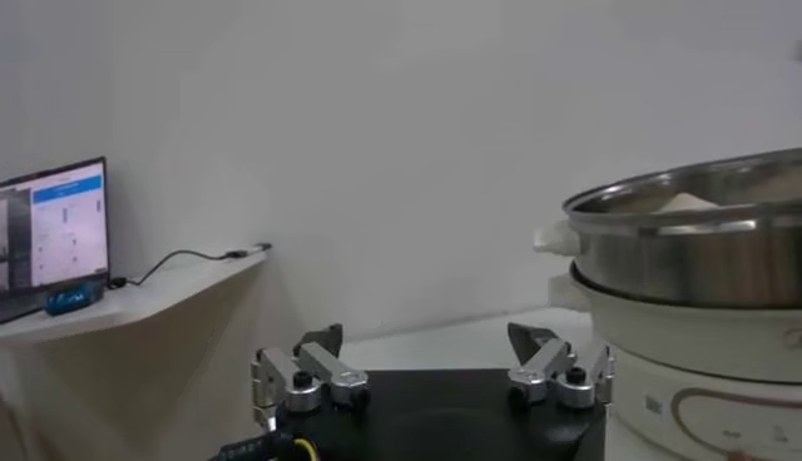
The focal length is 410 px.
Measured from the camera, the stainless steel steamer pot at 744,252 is 11 inches away.
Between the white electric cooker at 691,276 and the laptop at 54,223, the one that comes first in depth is the white electric cooker.
